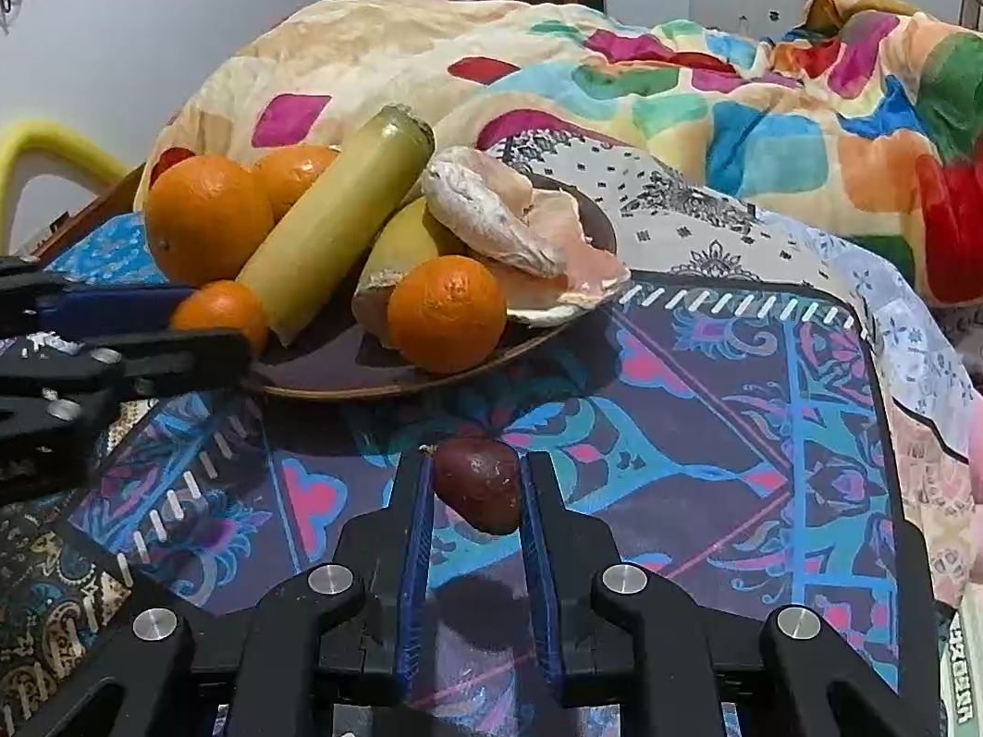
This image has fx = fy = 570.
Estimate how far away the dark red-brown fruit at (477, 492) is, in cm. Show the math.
Physical span ≈ 2.0 cm
Opposite edges: (477, 434), (477, 530)
Span in pixels = 530 − 434 = 96 px
Depth = focal length × physical span / span in pixels = 570 × 2.0 / 96 = 11.9 cm
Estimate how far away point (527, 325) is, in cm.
18.8
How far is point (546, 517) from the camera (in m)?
0.094
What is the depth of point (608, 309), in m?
0.231
